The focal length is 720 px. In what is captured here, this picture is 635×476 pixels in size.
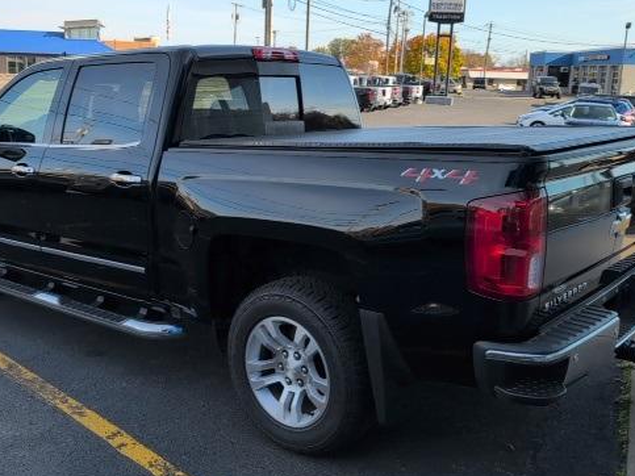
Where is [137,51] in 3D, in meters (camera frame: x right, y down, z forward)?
(-1.07, -1.10, 4.21)

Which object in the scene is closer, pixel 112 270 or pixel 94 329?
pixel 112 270

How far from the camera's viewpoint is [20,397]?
13.4 ft

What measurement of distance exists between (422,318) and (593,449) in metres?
1.32

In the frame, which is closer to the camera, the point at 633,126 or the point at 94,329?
the point at 633,126

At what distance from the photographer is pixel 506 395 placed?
2.79 metres

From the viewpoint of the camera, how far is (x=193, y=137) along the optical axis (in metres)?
3.98

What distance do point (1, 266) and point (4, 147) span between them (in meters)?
0.89

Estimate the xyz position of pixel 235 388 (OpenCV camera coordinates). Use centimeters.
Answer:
(-42, 77, 368)

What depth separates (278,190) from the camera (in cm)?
332

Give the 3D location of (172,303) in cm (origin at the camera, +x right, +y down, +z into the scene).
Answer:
(-80, 36, 398)

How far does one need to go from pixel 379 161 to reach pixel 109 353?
2.67 meters

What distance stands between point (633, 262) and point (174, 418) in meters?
2.56

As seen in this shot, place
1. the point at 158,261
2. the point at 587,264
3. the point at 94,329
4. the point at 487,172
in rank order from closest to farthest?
the point at 487,172 < the point at 587,264 < the point at 158,261 < the point at 94,329

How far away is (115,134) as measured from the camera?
4165mm

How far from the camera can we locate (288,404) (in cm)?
351

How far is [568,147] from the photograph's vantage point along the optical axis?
2.97m

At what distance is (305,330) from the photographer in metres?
3.30

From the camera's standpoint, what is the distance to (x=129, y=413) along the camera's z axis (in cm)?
391

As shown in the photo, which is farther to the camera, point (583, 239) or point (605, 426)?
point (605, 426)

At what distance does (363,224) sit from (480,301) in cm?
57

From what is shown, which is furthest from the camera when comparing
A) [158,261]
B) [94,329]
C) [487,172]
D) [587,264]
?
[94,329]

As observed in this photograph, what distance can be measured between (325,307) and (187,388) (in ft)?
4.66
